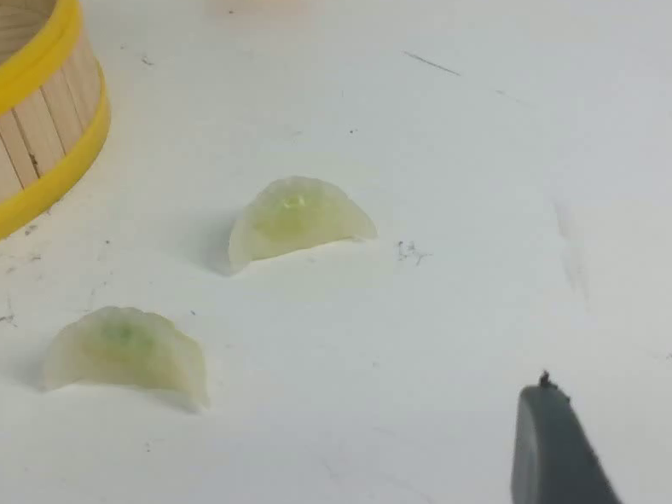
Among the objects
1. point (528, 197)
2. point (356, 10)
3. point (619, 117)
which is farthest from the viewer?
point (356, 10)

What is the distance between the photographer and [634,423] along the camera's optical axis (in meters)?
0.247

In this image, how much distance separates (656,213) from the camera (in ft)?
1.049

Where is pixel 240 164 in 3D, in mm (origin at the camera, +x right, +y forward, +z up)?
(-45, 365, 42)

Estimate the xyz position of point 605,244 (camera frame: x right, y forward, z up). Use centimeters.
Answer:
(10.7, 30.9, 0.3)

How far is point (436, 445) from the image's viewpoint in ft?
0.806

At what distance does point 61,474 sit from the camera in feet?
0.809

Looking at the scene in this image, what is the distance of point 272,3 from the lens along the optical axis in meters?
0.490

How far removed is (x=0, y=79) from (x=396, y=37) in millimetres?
224

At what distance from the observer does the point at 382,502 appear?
232mm

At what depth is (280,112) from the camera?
397mm

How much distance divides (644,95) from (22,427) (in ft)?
1.039

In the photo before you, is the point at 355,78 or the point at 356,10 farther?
the point at 356,10

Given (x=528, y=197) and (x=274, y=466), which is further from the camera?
(x=528, y=197)

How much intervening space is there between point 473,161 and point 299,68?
0.127 meters

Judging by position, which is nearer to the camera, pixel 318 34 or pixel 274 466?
pixel 274 466

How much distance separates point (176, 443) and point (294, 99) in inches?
8.35

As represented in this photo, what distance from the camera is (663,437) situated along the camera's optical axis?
0.243 m

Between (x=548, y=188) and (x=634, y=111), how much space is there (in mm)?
76

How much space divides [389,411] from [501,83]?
0.214 metres

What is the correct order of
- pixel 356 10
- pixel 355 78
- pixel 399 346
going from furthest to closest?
pixel 356 10 → pixel 355 78 → pixel 399 346

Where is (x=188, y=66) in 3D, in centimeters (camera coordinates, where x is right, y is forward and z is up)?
(-8.4, 43.8, 10.5)

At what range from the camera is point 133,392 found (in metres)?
0.269
